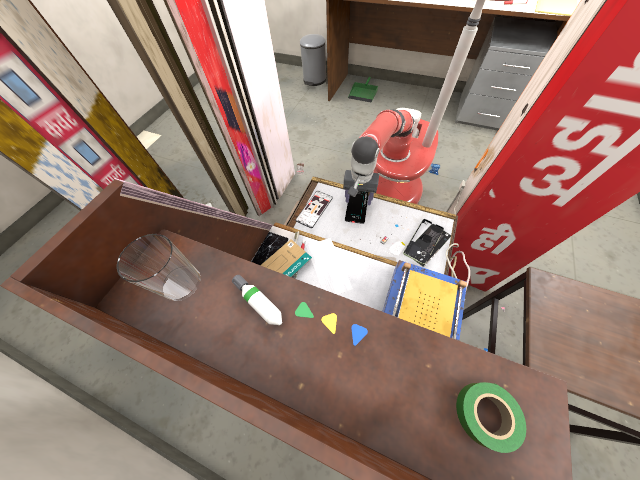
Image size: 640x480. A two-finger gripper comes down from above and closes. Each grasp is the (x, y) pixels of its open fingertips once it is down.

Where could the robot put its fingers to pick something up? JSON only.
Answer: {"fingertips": [[480, 372], [494, 462]]}

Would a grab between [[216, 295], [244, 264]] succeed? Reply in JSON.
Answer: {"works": false, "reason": "slips"}

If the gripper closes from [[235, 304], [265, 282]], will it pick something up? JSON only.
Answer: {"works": true}

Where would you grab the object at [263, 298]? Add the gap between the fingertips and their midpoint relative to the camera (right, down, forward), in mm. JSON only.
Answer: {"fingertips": [[246, 313], [269, 289]], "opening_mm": 45, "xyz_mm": [-88, 88, 363]}

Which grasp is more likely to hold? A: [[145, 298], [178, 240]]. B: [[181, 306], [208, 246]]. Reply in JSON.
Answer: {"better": "A", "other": "misses"}

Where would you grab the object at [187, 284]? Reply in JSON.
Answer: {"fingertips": [[131, 294], [184, 241]]}

